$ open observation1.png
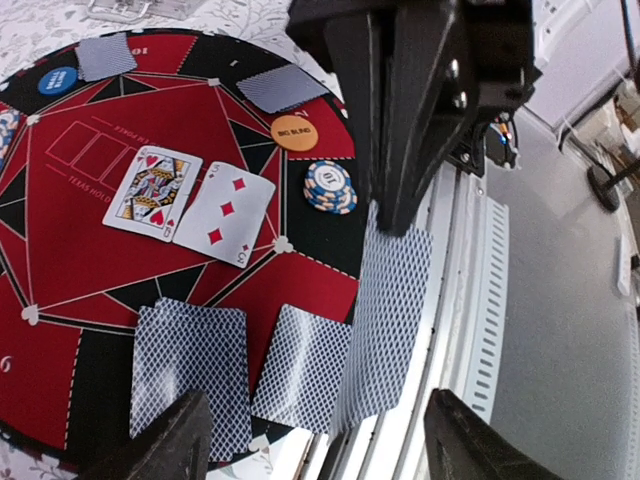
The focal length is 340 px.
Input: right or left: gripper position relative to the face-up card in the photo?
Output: Right
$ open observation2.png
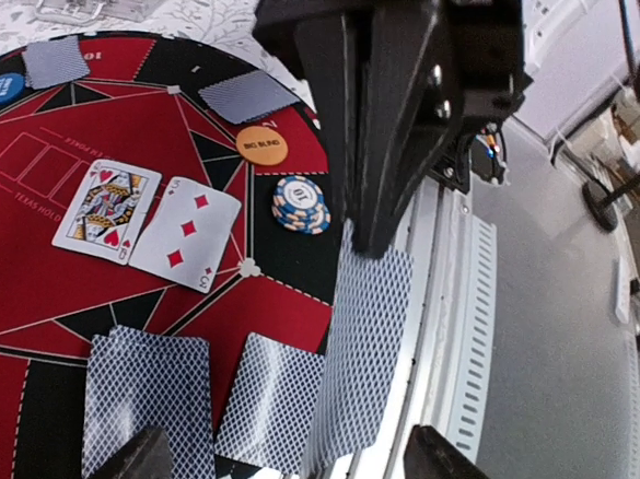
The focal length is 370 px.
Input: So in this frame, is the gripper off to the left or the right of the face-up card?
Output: Right
